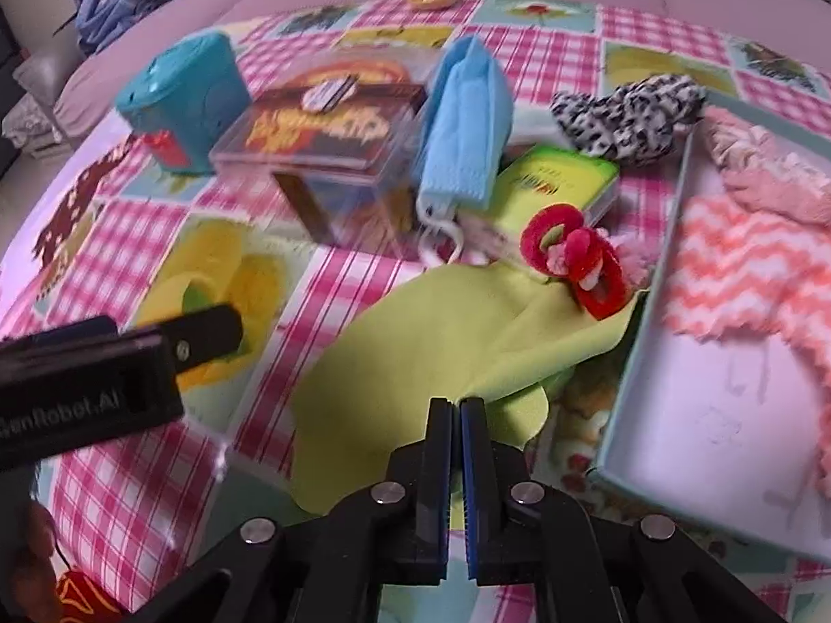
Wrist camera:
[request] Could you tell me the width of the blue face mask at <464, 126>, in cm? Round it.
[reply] 4 centimeters
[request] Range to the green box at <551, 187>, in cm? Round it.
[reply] 17 centimeters
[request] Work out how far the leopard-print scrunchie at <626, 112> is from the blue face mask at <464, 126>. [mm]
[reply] 86 millimeters
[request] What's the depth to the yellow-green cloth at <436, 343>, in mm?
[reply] 149 millimeters
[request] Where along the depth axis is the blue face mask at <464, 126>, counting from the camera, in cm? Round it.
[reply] 16 centimeters
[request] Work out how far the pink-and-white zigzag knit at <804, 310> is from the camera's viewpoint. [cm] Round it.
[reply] 13 centimeters
